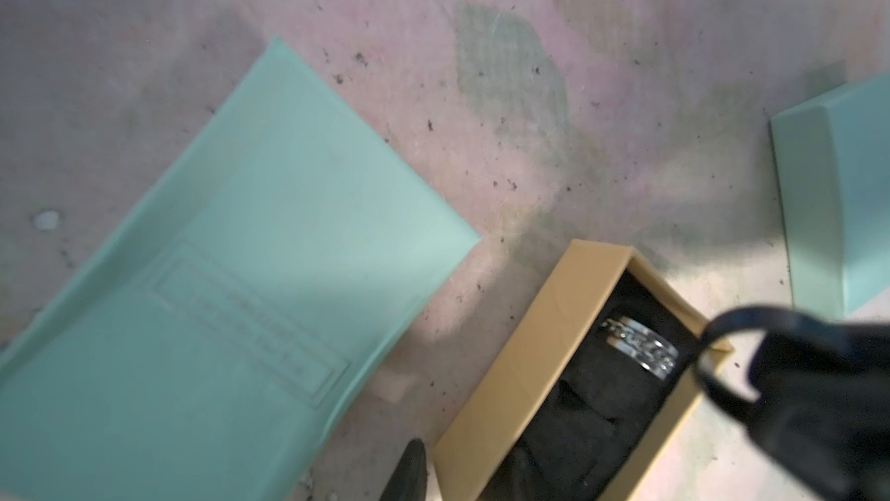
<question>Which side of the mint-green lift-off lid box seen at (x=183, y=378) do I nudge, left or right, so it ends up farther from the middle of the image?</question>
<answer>Right</answer>
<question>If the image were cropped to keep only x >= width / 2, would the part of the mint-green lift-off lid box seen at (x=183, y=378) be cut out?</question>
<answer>Yes</answer>
